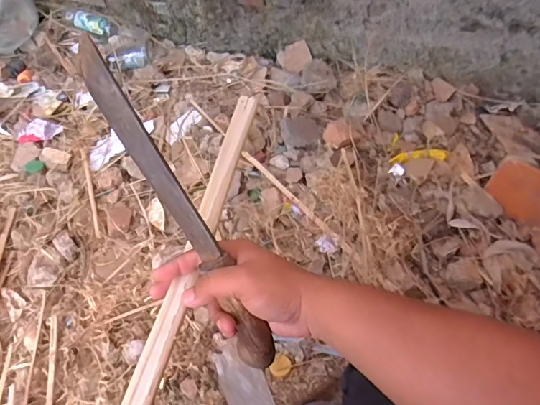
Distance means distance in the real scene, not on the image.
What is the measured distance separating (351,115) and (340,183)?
0.303 metres

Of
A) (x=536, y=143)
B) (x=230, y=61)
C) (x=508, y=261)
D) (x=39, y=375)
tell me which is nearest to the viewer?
(x=39, y=375)

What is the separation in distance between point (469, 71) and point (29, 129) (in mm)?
1128

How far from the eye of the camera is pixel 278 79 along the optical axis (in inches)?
45.96

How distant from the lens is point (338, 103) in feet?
3.809

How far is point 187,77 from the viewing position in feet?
3.950

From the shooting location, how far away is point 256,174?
0.994 meters

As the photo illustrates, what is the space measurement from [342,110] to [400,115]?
0.464ft

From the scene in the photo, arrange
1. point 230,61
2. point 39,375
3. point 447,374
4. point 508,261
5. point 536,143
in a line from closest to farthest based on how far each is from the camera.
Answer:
point 447,374 → point 39,375 → point 508,261 → point 536,143 → point 230,61

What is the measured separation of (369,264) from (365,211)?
0.111 meters

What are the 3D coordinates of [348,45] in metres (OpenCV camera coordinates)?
(0.205, -0.413, 1.171)

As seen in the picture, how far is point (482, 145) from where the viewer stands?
3.507ft

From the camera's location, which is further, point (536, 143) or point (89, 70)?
point (536, 143)

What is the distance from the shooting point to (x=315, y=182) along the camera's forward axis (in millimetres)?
943

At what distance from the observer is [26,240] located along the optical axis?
2.975ft

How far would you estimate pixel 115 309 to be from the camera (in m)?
0.815

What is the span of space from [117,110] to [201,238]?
0.131m

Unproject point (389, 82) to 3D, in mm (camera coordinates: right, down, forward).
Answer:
(302, -304, 1138)

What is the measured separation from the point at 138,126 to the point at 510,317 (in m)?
0.755

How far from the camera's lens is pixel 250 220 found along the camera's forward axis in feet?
3.035

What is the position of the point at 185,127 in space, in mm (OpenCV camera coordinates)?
(-203, -180, 1038)

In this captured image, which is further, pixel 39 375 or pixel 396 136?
pixel 396 136

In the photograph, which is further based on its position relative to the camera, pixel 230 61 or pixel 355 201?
pixel 230 61
